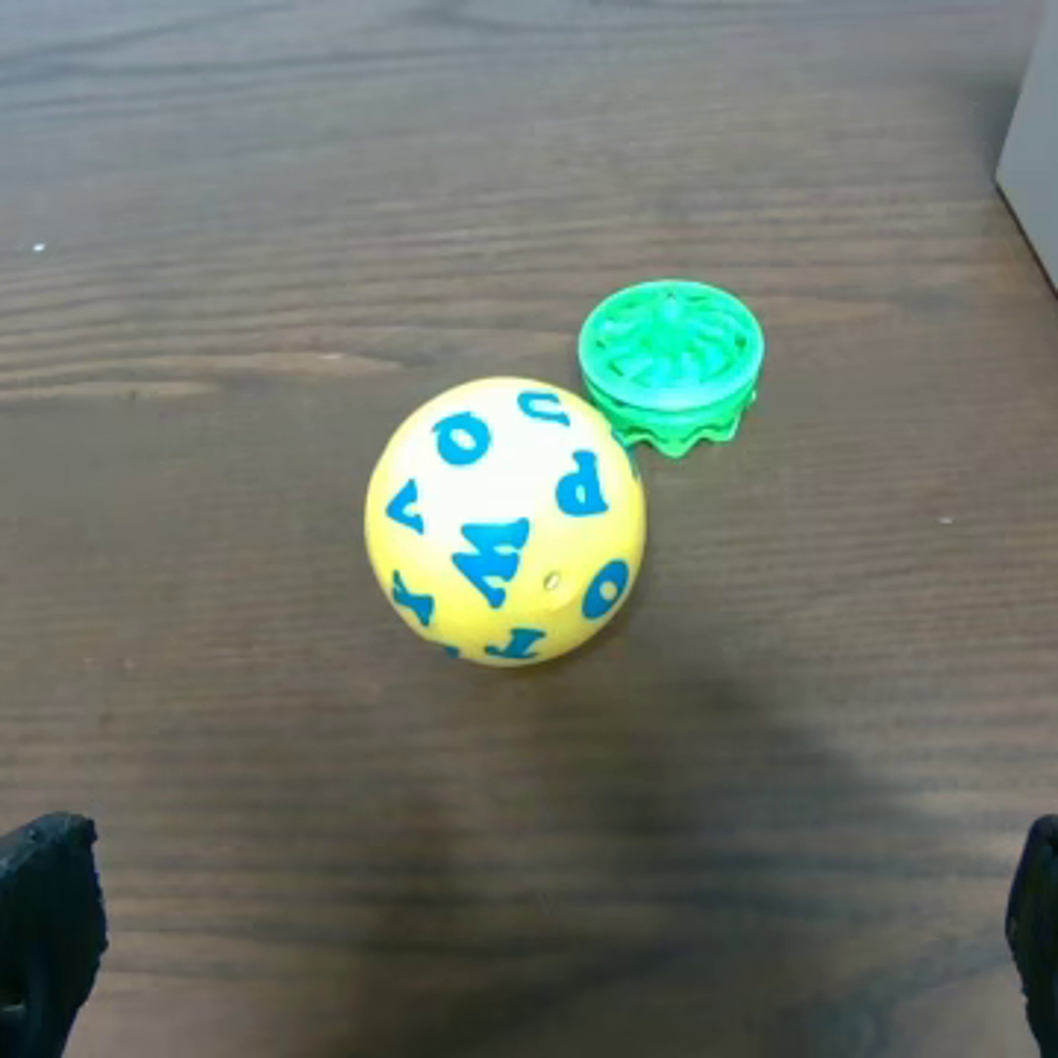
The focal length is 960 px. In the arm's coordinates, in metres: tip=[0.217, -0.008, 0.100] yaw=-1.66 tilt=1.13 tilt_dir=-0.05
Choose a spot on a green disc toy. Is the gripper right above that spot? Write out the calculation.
Green disc toy: at (668, 360)
Going straight down, the gripper lands: below the picture
Offset right in the picture ≈ 0.028 m
Offset up in the picture ≈ 0.170 m
Picture right, in the arm's axes = (cos(yaw), sin(yaw)) = (cos(-1.66), sin(-1.66)) = (-0.089, -0.996)
Picture up, in the arm's axes = (-sin(yaw), cos(yaw)) = (0.996, -0.089)
Move = offset right * picture right + offset up * picture up = 0.028 * (-0.089, -0.996) + 0.170 * (0.996, -0.089) = (0.167, -0.043) m
New position = tip + move = (0.217, -0.008) + (0.167, -0.043) = (0.384, -0.051) m
Length of the move = sqrt(0.167^2 + (-0.043)^2) = 0.172 m
Lined up (within 0.02 m)? 0.172 >= 0.02, so no
